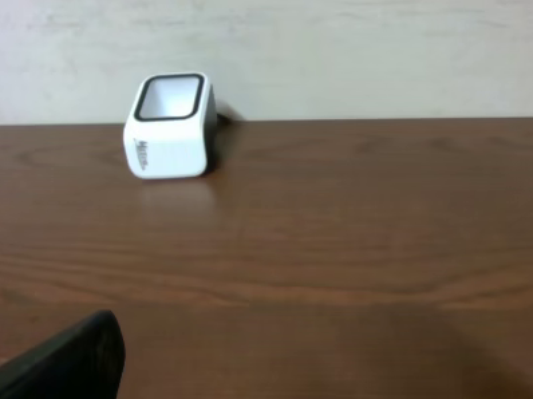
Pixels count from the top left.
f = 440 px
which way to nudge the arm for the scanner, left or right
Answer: left
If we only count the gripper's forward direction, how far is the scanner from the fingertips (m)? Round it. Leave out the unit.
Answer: 0.37
